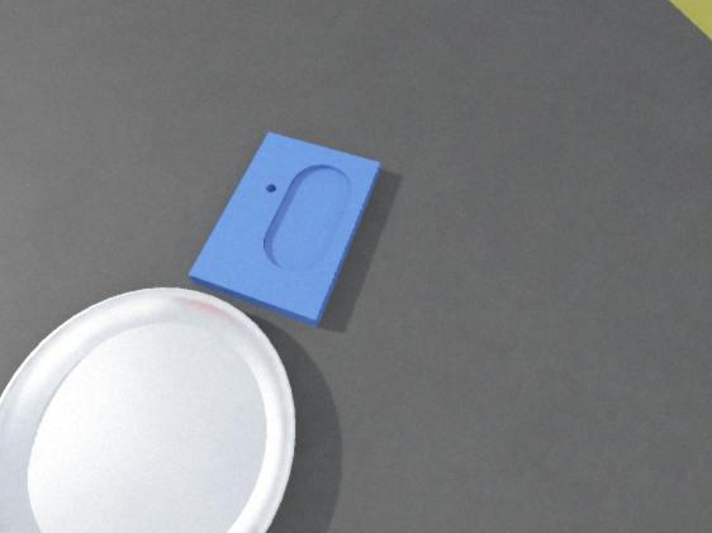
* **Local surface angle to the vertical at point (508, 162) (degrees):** 90
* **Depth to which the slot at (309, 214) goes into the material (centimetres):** 0.5
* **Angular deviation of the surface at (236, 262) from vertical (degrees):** 90
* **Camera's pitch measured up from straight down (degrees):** 26
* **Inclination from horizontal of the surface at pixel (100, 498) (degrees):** 0
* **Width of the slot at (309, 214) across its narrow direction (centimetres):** 4.8
